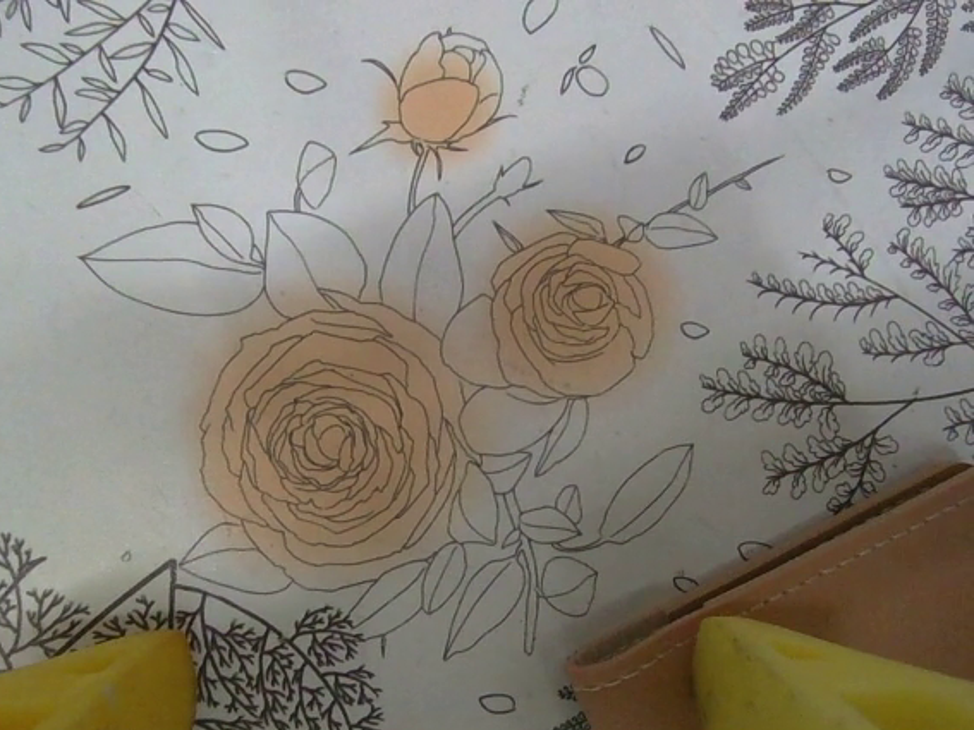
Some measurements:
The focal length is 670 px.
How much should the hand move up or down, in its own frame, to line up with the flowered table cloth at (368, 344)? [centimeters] The up/down move of the end effector in its own frame that lines it up with the flowered table cloth at (368, 344) is 3.7 cm up.
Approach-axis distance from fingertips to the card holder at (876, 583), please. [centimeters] Depth-wise, along the approach, the card holder at (876, 583) lies in front of the fingers by 0.7 cm.
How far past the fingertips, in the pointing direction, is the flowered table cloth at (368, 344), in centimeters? The forward offset of the flowered table cloth at (368, 344) from the gripper's fingertips along the tool axis is 2.6 cm.
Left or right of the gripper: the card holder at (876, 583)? For alignment with the card holder at (876, 583), the direction of travel is right.
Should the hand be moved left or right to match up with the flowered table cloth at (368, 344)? From the hand's current position, the flowered table cloth at (368, 344) is to the left.
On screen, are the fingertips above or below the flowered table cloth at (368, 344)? In the picture, the fingertips are below the flowered table cloth at (368, 344).
